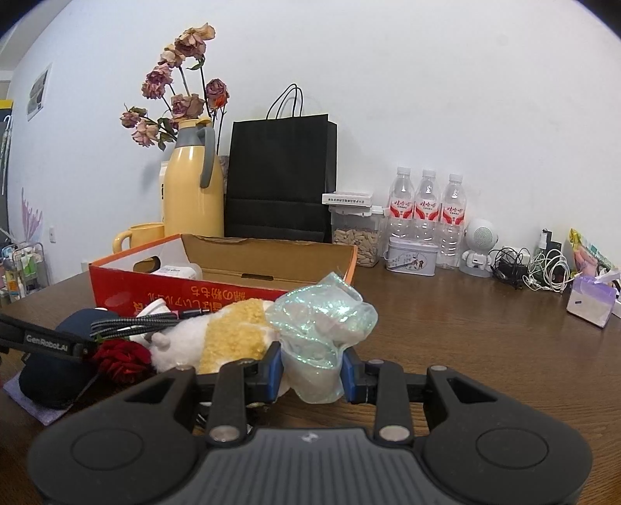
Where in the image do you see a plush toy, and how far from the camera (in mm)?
(217, 333), 186 mm

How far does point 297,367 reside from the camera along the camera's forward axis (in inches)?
4.95

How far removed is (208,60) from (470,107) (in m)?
0.779

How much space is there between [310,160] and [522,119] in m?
0.571

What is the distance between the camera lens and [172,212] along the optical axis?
0.551 m

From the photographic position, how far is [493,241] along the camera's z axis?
56.9cm

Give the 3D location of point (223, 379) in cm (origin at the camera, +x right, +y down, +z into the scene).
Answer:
(-2.7, 3.1, 8.4)

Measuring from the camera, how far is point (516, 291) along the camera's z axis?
1.636 feet

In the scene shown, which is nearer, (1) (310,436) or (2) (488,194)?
(1) (310,436)

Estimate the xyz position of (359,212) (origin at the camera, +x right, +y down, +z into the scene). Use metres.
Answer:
(0.097, -0.136, 0.565)

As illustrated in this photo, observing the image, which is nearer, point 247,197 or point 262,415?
point 262,415

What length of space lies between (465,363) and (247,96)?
2.678 feet

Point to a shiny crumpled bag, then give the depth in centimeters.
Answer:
[321, 330], 13.1 centimeters

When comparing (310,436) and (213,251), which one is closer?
(310,436)

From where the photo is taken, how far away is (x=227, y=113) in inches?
28.15

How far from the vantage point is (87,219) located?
1010 mm

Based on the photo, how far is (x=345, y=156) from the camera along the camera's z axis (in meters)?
0.675

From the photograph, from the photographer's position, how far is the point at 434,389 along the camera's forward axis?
0.078 meters

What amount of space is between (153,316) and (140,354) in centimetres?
3.5
